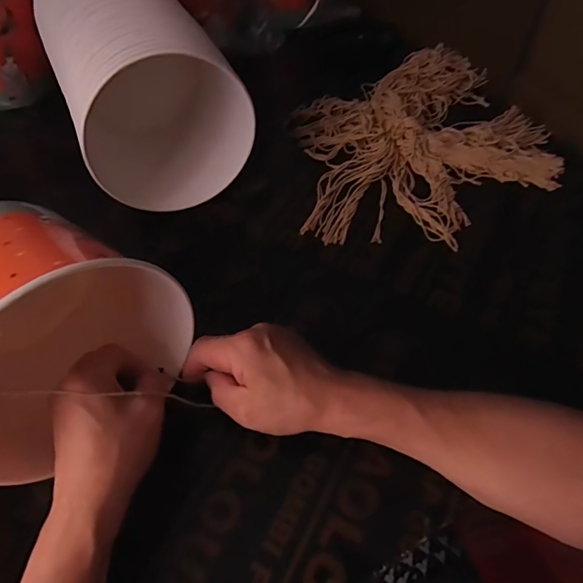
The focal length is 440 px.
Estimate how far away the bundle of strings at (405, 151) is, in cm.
51.9
